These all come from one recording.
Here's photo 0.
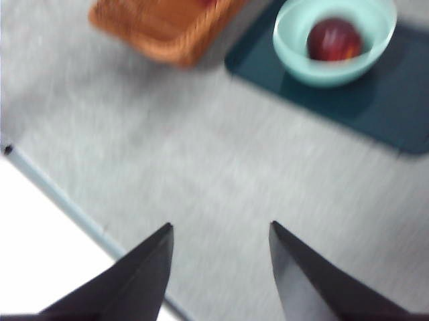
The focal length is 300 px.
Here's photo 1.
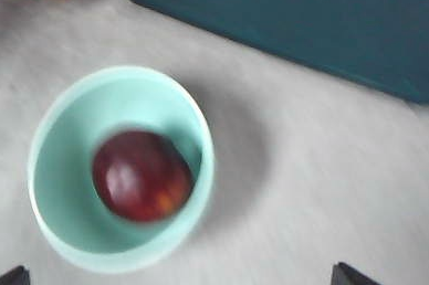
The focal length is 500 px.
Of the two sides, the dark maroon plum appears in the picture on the left.
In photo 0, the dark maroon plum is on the right.
